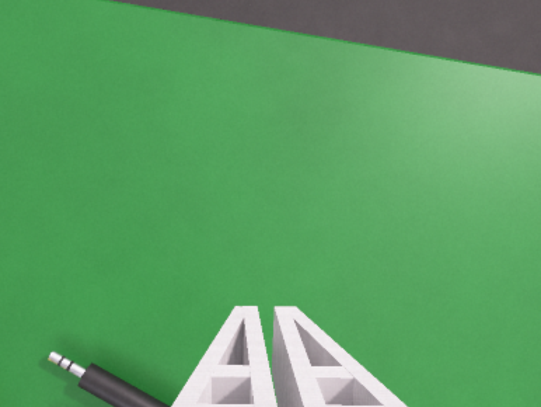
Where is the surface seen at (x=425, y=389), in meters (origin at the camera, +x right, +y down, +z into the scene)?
(0.054, 0.066, 0.159)

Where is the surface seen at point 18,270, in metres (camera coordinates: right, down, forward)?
(-0.090, 0.024, 0.146)

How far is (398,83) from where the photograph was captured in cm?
17.1

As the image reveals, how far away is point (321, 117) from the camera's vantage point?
0.166 meters

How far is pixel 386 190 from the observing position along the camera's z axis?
166 millimetres

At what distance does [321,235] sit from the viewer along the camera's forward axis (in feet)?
0.527

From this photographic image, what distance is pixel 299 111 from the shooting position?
16.5cm

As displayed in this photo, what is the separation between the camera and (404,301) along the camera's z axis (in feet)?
0.530

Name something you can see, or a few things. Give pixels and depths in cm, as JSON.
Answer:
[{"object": "plug", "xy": [115, 390], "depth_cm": 13.7}]

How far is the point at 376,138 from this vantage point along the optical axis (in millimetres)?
168

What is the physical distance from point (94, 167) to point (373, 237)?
106 millimetres

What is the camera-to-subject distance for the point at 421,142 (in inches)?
6.68
